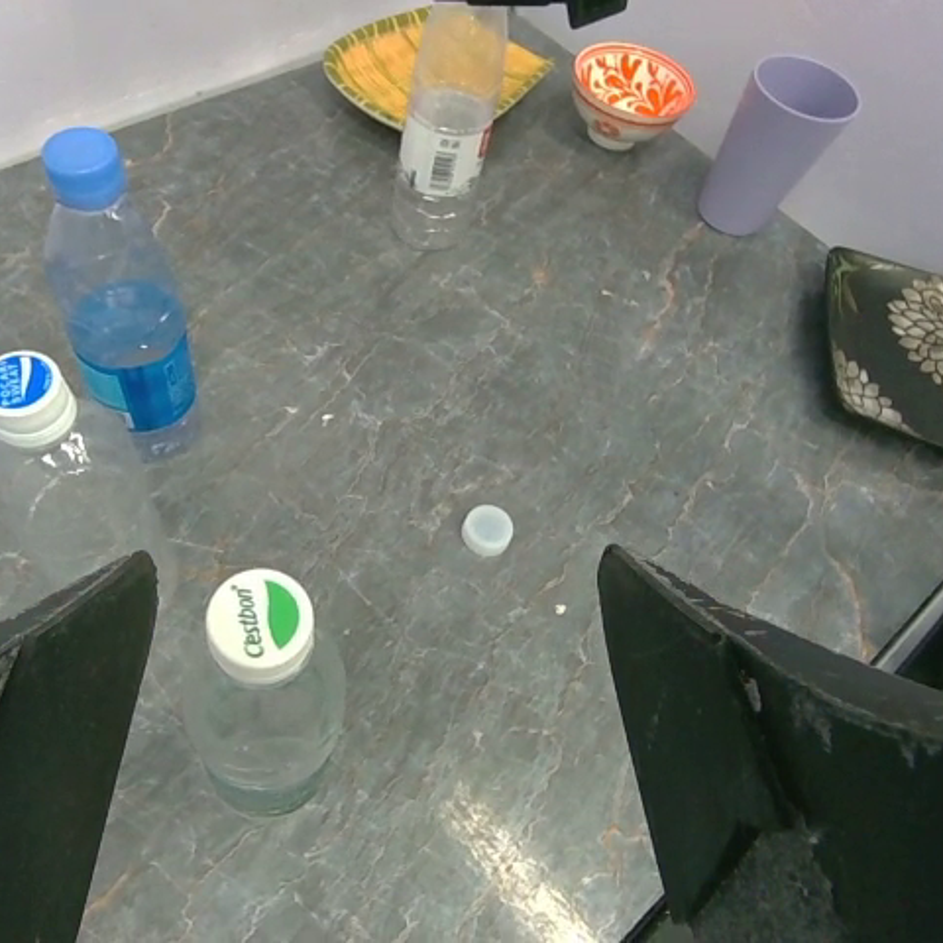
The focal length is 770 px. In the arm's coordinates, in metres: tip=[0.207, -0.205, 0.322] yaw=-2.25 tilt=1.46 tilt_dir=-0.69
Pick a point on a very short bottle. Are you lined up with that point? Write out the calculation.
Very short bottle: pixel (63, 462)
Spot straight below the gripper: (318, 824)
Offset right in the picture ≈ -0.113 m
Offset up in the picture ≈ 0.104 m
Picture right, in the arm's axes = (cos(yaw), sin(yaw)) = (cos(-2.25), sin(-2.25)) = (-0.628, -0.778)
Picture up, in the arm's axes = (-sin(yaw), cos(yaw)) = (0.778, -0.628)
Move = offset right × picture right + offset up × picture up = -0.113 × (-0.628, -0.778) + 0.104 × (0.778, -0.628) = (0.152, 0.023) m
Goal = tip + move = (0.207, -0.205) + (0.152, 0.023) = (0.359, -0.182) m
Length of the move = √(0.152² + 0.023²) = 0.154 m
Lined up (within 0.02 m)? 0.154 ≥ 0.02, so no
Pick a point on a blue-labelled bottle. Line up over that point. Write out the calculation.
Blue-labelled bottle: pixel (107, 264)
Spot straight below the gripper: (318, 824)
Offset right in the picture ≈ -0.117 m
Offset up in the picture ≈ 0.214 m
Picture right, in the arm's axes = (cos(yaw), sin(yaw)) = (cos(-2.25), sin(-2.25)) = (-0.628, -0.778)
Picture up, in the arm's axes = (-sin(yaw), cos(yaw)) = (0.778, -0.628)
Move = offset right × picture right + offset up × picture up = -0.117 × (-0.628, -0.778) + 0.214 × (0.778, -0.628) = (0.240, -0.043) m
Goal = tip + move = (0.207, -0.205) + (0.240, -0.043) = (0.447, -0.248) m
Length of the move = √(0.240² + (-0.043)²) = 0.244 m
Lined up already (within 0.02 m)? 0.244 ≥ 0.02, so no
